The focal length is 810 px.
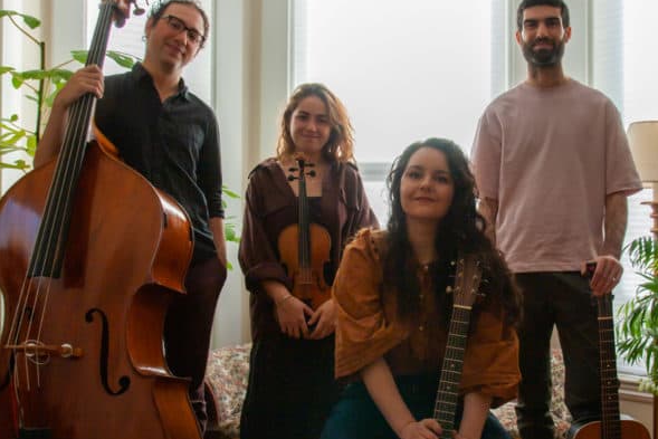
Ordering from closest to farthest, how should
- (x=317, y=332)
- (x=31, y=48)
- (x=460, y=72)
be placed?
1. (x=317, y=332)
2. (x=31, y=48)
3. (x=460, y=72)

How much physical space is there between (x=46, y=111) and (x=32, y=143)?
39cm

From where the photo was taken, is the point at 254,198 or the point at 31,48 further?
the point at 31,48

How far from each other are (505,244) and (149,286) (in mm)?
1089

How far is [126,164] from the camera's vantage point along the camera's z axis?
78.3 inches

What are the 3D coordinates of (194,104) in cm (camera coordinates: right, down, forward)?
(-38, -33, 235)

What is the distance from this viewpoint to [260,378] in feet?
7.70

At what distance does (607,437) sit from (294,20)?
2.54 meters

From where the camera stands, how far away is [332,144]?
244 centimetres

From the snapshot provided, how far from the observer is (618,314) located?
331 centimetres

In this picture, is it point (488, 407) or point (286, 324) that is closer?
point (488, 407)

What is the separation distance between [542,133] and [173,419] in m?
1.33

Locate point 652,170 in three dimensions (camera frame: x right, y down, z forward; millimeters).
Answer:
(1145, -175, 2778)

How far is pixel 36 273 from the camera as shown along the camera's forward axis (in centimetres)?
177

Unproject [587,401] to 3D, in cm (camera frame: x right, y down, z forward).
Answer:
(72, 51, 221)

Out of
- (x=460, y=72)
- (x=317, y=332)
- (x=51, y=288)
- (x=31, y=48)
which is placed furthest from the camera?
(x=460, y=72)

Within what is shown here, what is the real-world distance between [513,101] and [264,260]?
35.0 inches

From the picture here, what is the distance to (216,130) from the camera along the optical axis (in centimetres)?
243

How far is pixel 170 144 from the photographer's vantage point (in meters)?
2.25

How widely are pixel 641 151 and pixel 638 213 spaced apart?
62 centimetres

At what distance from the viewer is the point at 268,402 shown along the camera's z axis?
7.67 feet

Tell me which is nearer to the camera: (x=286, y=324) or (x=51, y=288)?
(x=51, y=288)

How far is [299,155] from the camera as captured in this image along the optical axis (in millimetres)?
2394
